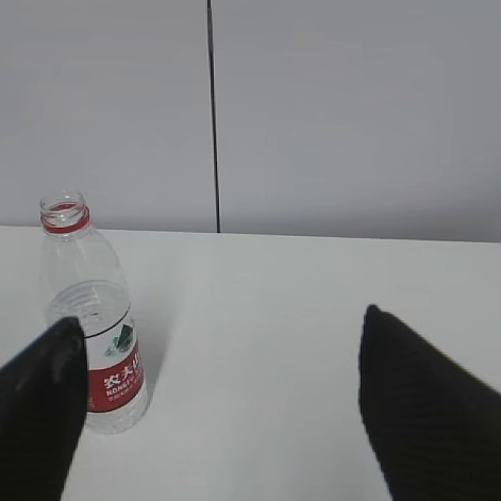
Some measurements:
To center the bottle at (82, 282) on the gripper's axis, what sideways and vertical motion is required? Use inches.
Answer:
Left by 3.7 inches, down by 4.2 inches.
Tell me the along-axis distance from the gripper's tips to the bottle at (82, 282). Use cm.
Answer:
About 22.4 centimeters.
